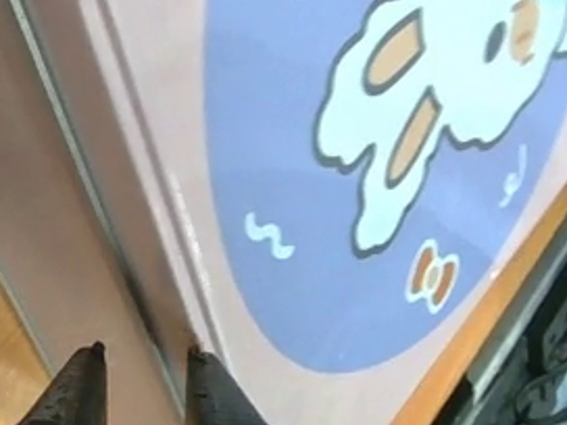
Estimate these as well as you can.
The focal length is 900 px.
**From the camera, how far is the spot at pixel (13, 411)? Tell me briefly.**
It's 19.9cm away.

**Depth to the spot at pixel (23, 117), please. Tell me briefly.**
Somewhere near 12.3cm.

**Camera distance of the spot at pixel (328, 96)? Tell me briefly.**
Depth: 15.3cm.

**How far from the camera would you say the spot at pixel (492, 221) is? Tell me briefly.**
22.8cm from the camera.

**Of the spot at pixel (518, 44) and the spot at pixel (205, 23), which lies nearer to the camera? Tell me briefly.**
That would be the spot at pixel (205, 23).

